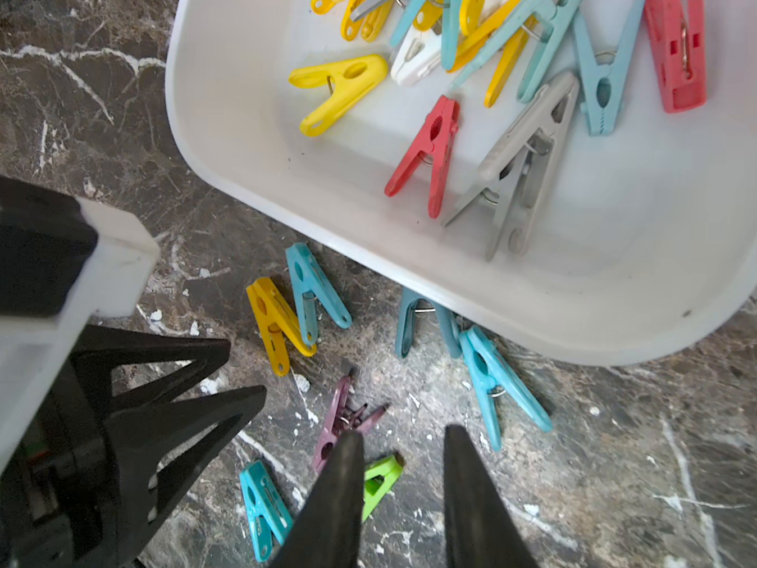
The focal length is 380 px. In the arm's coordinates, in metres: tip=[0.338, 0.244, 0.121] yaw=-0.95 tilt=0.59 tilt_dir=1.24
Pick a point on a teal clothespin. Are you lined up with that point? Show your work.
Teal clothespin: pixel (491, 372)
Where the gripper would land: (474, 345)
Error right in the picture ~ 0.008 m
Error up in the picture ~ -0.012 m
Picture right, in the arm's axes = (cos(yaw), sin(yaw)) = (cos(-0.95), sin(-0.95)) = (0.582, -0.813)
Picture up, in the arm's axes = (-sin(yaw), cos(yaw)) = (0.813, 0.582)
Move = error right * picture right + error up * picture up = 0.008 * (0.582, -0.813) + (-0.012) * (0.813, 0.582) = (-0.005, -0.013) m
New position = tip + move = (0.338, 0.244) + (-0.005, -0.013) = (0.333, 0.231) m
Distance to move = sqrt((-0.005)**2 + (-0.013)**2) = 0.014 m
Lined up (within 0.02 m)? 0.014 < 0.02, so yes
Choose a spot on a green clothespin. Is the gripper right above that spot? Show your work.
Green clothespin: pixel (382, 473)
Where the gripper would land: (474, 345)
Error right in the picture ~ -0.051 m
Error up in the picture ~ -0.073 m
Picture right, in the arm's axes = (cos(yaw), sin(yaw)) = (cos(-0.95), sin(-0.95)) = (0.582, -0.813)
Picture up, in the arm's axes = (-sin(yaw), cos(yaw)) = (0.813, 0.582)
Move = error right * picture right + error up * picture up = -0.051 * (0.582, -0.813) + (-0.073) * (0.813, 0.582) = (-0.089, -0.001) m
New position = tip + move = (0.338, 0.244) + (-0.089, -0.001) = (0.249, 0.243) m
Distance to move = sqrt((-0.089)**2 + (-0.001)**2) = 0.089 m
Lined up (within 0.02 m)? 0.089 >= 0.02, so no
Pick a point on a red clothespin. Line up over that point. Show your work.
Red clothespin: pixel (674, 14)
Where the gripper would land: (474, 345)
Error right in the picture ~ 0.078 m
Error up in the picture ~ 0.128 m
Picture right, in the arm's axes = (cos(yaw), sin(yaw)) = (cos(-0.95), sin(-0.95)) = (0.582, -0.813)
Picture up, in the arm's axes = (-sin(yaw), cos(yaw)) = (0.813, 0.582)
Move = error right * picture right + error up * picture up = 0.078 * (0.582, -0.813) + 0.128 * (0.813, 0.582) = (0.149, 0.011) m
New position = tip + move = (0.338, 0.244) + (0.149, 0.011) = (0.487, 0.255) m
Distance to move = sqrt(0.149**2 + 0.011**2) = 0.149 m
Lined up to begin with (within 0.02 m)? 0.149 >= 0.02, so no
